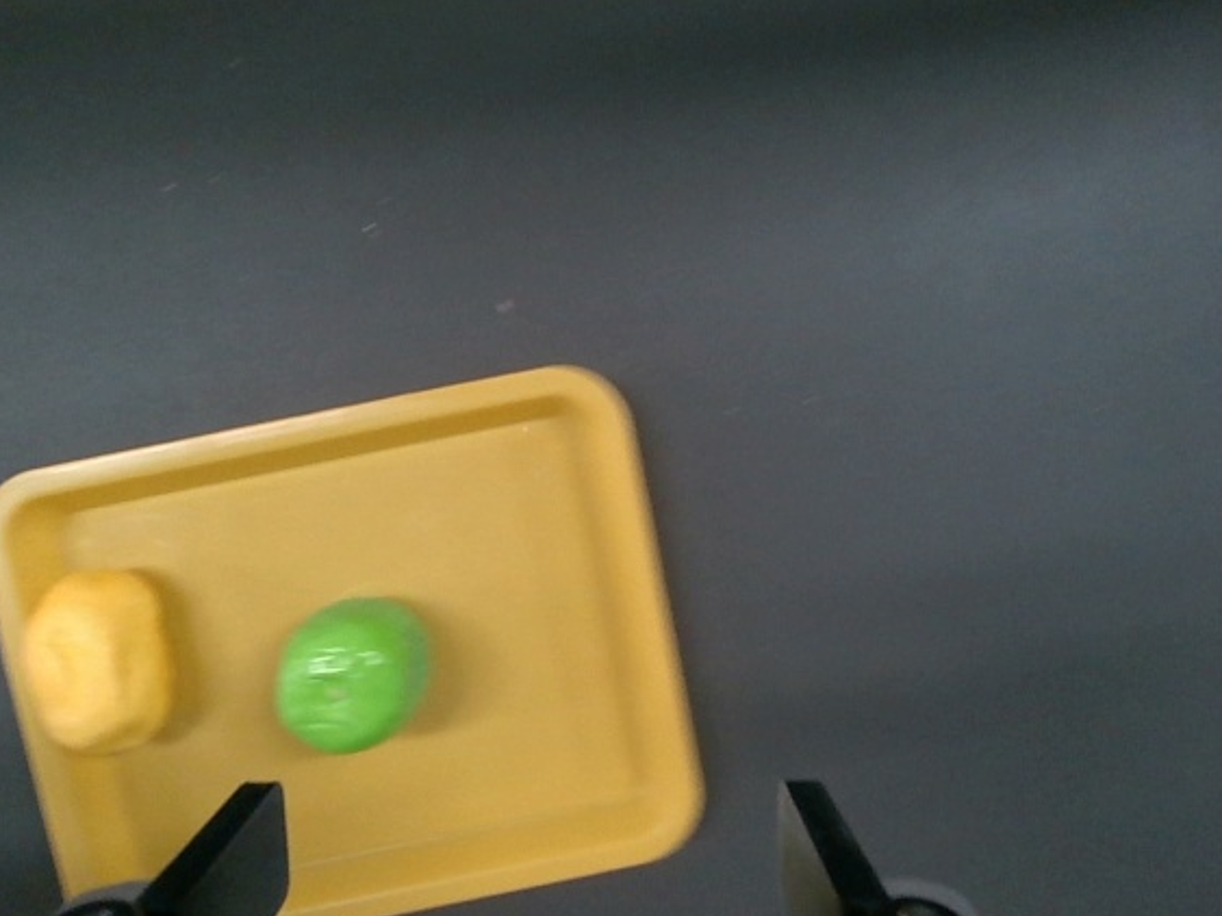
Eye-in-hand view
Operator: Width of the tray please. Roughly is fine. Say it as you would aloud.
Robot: thirteen inches
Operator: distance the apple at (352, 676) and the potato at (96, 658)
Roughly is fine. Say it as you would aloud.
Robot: five inches
